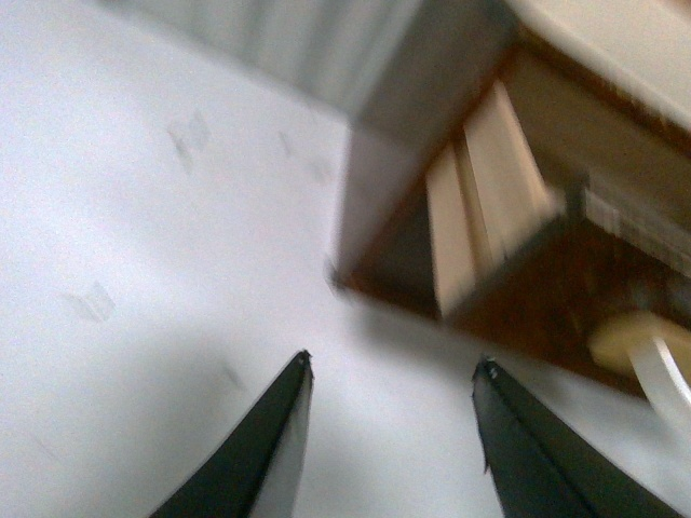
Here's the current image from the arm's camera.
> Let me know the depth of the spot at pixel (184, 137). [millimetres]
about 340 millimetres
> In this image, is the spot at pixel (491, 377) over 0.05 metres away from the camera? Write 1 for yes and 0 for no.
1
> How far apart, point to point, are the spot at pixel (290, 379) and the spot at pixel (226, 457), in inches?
about 0.9 inches
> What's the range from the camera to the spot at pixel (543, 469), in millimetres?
about 70 millimetres
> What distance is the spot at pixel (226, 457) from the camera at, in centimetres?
about 6.8 centimetres
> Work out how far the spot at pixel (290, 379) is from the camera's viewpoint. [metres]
about 0.088 metres
